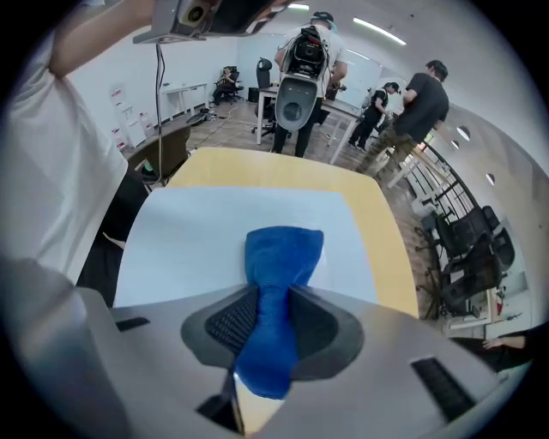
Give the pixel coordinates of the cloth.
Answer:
(281,249)

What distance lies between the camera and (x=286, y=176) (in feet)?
1.08

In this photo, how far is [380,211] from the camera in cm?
31.8

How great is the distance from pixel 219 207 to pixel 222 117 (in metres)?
3.31

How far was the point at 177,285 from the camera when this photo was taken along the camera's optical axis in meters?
0.11

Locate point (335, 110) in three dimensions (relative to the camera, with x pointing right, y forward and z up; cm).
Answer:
(68.9, 115.0, 127.6)

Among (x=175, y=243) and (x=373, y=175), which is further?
(x=373, y=175)

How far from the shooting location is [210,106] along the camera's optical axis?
2707 mm

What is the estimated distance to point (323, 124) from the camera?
3.00 metres

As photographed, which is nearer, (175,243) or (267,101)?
(175,243)

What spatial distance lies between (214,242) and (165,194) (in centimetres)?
12.5

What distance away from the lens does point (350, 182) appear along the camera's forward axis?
0.36 metres

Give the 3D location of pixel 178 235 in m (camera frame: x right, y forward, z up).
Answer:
(-0.124, 0.142, -0.019)

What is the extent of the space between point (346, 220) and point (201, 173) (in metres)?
0.35

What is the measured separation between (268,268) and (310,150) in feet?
7.56

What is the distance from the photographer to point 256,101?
128.39 inches

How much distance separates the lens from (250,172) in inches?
12.57

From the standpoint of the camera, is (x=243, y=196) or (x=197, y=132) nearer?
(x=243, y=196)
